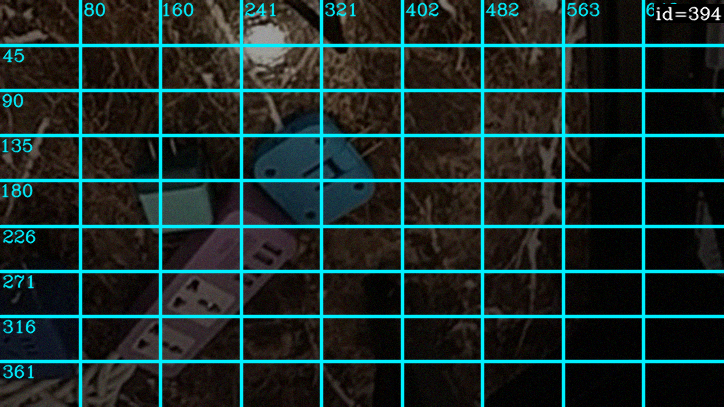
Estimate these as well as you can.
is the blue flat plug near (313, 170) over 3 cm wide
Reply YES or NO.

YES.

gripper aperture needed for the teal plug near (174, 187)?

~4.3 cm.

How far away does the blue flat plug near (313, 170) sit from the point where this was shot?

~43.1 cm.

